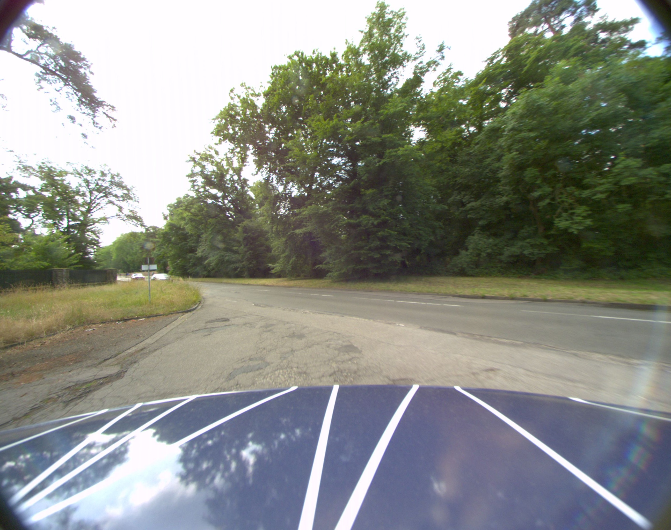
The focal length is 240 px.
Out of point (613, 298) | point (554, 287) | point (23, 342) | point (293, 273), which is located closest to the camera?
point (23, 342)

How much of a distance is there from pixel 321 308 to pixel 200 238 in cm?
4223

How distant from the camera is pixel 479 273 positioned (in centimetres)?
1759

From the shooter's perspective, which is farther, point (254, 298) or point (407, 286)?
point (407, 286)

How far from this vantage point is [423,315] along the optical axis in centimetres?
768

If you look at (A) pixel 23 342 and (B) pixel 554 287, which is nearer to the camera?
(A) pixel 23 342

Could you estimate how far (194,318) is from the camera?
9113mm

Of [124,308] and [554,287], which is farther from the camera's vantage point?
[554,287]

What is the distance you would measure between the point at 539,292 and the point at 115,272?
1447 inches

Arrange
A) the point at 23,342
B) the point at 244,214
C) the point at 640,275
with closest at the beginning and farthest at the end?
the point at 23,342 → the point at 640,275 → the point at 244,214

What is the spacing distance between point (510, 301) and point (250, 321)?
10295mm

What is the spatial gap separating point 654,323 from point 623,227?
44.4 ft

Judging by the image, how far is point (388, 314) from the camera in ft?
26.2

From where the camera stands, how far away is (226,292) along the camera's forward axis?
59.0 ft

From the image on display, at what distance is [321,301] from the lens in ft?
37.3

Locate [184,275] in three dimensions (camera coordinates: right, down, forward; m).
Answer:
(-30.09, 1.66, 46.42)

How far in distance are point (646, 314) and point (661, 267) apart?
42.0ft

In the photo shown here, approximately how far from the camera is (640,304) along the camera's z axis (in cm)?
778

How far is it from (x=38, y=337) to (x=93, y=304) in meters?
4.23

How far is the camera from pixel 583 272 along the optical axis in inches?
630

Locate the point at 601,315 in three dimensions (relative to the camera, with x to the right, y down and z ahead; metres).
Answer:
(8.27, 1.51, 7.36)

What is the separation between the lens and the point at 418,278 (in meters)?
20.4

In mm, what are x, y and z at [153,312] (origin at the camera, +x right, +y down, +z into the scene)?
(-7075, 1724, 9091)
